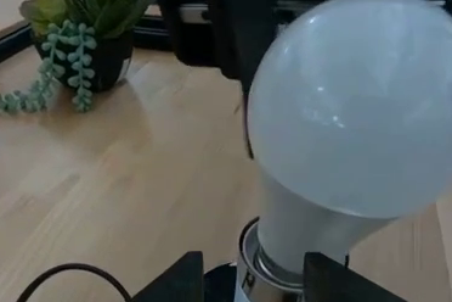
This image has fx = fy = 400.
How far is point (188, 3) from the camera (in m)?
0.19
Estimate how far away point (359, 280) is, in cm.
8.5
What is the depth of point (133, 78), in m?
0.42
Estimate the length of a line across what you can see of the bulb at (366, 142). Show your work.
Real size ≈ 4.5 cm
Edge pixels: (293, 23), (409, 212)
Size in the image = √((409 - 293)² + (212 - 23)²) = 222 px
